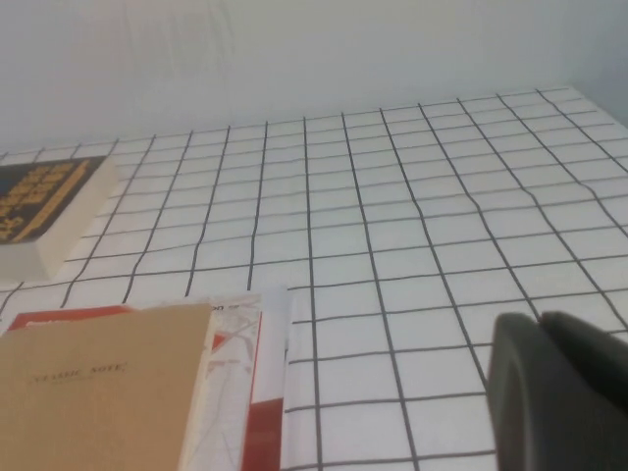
For this image, is the camera closer to pixel (x=117, y=85) or not, when compared with pixel (x=69, y=443)? Reply YES or NO.
NO

Estimate the distance that separates pixel (x=422, y=344) and pixel (x=601, y=29). Use centimetres.
Roughly 52.1 cm.

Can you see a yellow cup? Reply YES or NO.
NO

Locate a tan notebook with one point. Write "absent" for anything that's not in the picture.
(x=98, y=392)

